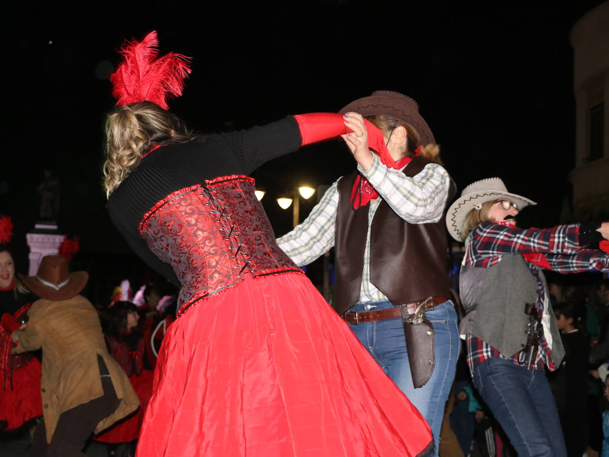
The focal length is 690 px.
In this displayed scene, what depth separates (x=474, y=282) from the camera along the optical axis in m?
4.47

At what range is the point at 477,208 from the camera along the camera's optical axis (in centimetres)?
486

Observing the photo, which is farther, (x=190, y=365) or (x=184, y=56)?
(x=184, y=56)

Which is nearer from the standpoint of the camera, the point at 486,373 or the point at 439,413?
the point at 439,413

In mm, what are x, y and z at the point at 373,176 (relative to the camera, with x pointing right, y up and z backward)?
(297, 223, -2993)

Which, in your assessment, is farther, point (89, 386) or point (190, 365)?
point (89, 386)

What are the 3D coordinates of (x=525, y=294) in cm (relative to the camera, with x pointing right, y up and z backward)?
(138, -41, -434)

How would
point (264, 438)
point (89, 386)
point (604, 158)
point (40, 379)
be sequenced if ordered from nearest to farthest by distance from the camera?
point (264, 438) → point (89, 386) → point (40, 379) → point (604, 158)

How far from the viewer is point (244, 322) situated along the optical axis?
2.43 meters

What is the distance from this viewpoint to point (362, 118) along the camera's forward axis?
3058mm

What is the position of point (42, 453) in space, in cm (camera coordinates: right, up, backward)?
(-203, -174, -537)

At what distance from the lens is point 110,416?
570cm

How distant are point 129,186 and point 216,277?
19.9 inches

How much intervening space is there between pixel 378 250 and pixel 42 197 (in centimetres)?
2804

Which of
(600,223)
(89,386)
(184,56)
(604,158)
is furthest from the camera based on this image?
(604,158)

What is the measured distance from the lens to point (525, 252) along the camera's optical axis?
13.6ft

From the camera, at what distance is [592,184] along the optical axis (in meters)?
17.6

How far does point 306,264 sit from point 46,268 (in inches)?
123

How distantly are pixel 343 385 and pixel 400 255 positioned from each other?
3.17 ft

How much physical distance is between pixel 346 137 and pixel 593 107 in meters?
17.0

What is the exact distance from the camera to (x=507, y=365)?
409 centimetres

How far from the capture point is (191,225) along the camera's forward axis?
2.54m

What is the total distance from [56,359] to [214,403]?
12.5 ft
